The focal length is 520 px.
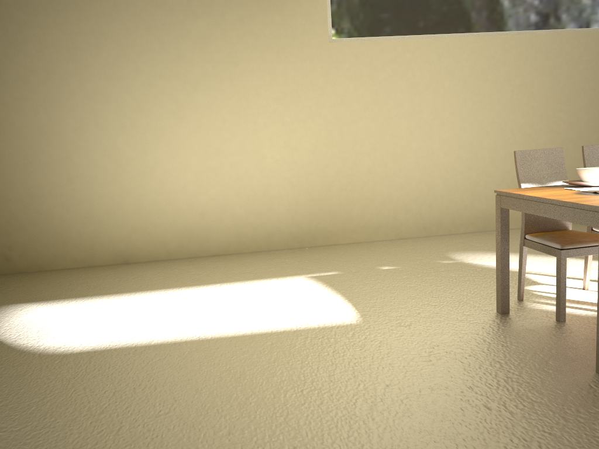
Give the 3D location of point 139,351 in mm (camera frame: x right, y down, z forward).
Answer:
(-948, 754, 3075)

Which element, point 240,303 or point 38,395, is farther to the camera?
point 240,303

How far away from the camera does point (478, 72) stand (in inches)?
228

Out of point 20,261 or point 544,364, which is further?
point 20,261

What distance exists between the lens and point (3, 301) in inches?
173

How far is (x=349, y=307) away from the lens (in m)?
3.63

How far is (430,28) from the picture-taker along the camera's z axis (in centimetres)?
578

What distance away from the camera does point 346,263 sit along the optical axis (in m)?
4.94

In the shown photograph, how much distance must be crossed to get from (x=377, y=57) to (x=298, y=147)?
1.30 meters

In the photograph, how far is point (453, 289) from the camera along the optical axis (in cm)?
391

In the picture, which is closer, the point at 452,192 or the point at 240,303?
the point at 240,303

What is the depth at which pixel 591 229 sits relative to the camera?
356 centimetres

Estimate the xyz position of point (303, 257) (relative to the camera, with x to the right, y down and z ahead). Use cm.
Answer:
(4, 34, 534)

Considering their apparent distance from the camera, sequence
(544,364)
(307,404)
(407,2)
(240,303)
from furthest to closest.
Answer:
(407,2) → (240,303) → (544,364) → (307,404)

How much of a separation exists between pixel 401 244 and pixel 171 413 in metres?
3.82

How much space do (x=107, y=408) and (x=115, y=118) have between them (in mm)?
3691

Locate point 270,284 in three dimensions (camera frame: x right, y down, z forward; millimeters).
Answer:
(-245, 507, 4386)

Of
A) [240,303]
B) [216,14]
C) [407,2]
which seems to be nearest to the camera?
[240,303]

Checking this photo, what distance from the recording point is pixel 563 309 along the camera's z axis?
310 cm

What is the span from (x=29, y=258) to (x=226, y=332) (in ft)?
10.5

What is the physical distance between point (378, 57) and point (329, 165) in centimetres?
128

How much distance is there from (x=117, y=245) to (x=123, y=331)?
230cm

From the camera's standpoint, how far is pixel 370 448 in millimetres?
1956
